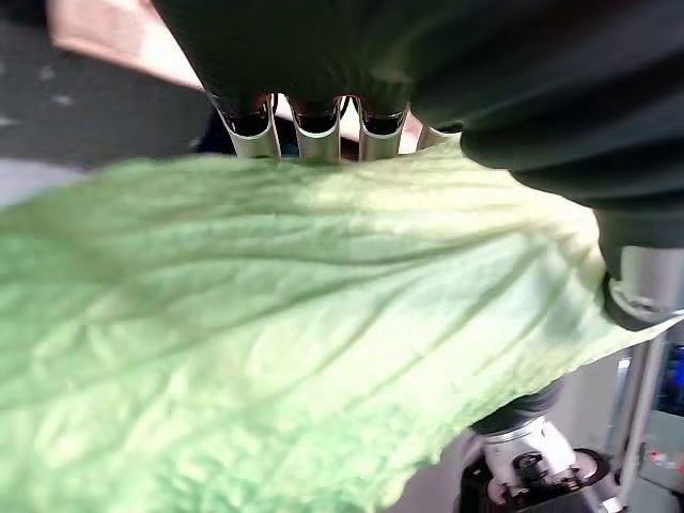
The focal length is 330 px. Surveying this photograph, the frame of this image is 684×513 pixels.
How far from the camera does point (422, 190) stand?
0.336ft

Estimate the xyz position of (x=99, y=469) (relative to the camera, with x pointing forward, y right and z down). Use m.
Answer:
(0.065, -0.048, 0.037)

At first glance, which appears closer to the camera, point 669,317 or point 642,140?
point 642,140

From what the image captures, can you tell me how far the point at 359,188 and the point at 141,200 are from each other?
0.056 metres

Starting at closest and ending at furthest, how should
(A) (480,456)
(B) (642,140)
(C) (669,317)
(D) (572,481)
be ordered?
(B) (642,140) < (C) (669,317) < (D) (572,481) < (A) (480,456)

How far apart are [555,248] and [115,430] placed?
0.123 meters

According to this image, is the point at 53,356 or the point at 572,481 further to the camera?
the point at 572,481

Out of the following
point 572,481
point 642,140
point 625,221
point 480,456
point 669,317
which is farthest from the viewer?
point 480,456

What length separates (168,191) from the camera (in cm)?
8.1

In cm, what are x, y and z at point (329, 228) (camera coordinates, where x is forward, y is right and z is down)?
(9.2, -0.5, -1.4)

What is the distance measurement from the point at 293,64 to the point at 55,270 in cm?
6.8

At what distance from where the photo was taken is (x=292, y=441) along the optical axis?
0.258 ft

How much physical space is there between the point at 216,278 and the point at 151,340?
0.063 ft

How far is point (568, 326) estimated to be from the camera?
0.101m

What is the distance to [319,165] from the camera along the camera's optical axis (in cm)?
11.1

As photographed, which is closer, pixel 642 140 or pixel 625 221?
pixel 642 140

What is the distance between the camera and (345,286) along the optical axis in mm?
88

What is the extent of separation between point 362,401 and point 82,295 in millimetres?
68

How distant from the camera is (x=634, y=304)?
94mm

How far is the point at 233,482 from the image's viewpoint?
0.074 meters

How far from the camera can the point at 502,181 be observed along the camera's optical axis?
11.0 cm

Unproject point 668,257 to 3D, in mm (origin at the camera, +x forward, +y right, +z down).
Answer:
(77, 73, -5)
